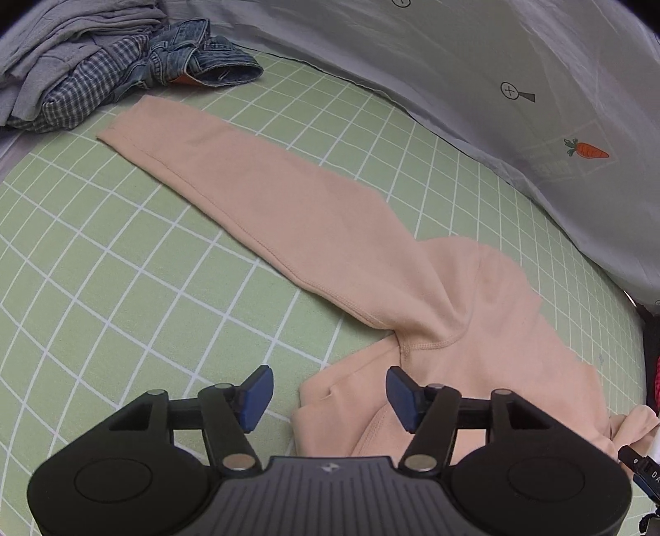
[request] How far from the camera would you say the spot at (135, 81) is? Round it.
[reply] approximately 24cm
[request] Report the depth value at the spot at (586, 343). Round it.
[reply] approximately 34cm
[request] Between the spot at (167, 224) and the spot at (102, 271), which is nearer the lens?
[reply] the spot at (102, 271)
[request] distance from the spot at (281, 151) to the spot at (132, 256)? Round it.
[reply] approximately 18cm
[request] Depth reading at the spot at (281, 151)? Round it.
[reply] approximately 28cm
